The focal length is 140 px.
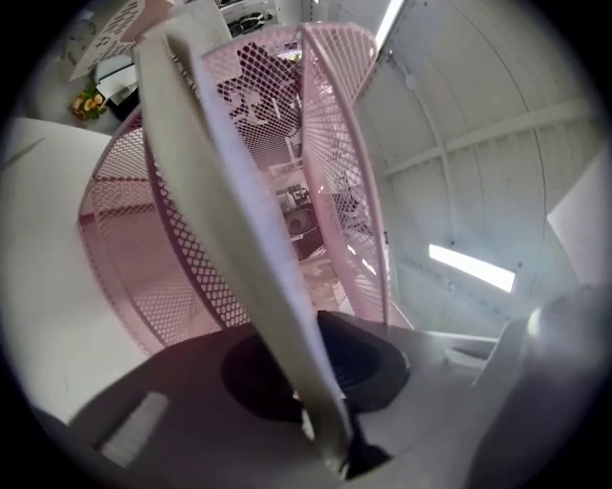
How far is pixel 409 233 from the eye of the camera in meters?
2.618

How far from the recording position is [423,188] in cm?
189.9

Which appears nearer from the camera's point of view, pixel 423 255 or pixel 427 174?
pixel 427 174

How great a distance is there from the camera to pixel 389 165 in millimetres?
2556

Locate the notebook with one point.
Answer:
[229,211]

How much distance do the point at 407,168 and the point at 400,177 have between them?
295mm

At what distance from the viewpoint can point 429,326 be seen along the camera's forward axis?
2337mm

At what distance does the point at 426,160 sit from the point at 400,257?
7.045 feet

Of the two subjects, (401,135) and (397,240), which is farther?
(397,240)

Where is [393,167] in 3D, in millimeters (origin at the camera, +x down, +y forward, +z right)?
(-1360, 2209, 1503)

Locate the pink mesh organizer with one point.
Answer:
(336, 162)

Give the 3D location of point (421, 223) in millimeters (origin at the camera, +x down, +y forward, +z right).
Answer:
(-344, 2211, 2004)

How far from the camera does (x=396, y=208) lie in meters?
2.834

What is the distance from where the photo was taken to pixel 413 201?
2233mm

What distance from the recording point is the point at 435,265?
2050 millimetres

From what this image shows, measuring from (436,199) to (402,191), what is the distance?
86.1 cm

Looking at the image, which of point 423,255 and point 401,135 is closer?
point 401,135

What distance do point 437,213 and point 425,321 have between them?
2418mm

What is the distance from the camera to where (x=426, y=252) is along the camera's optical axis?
7.389ft
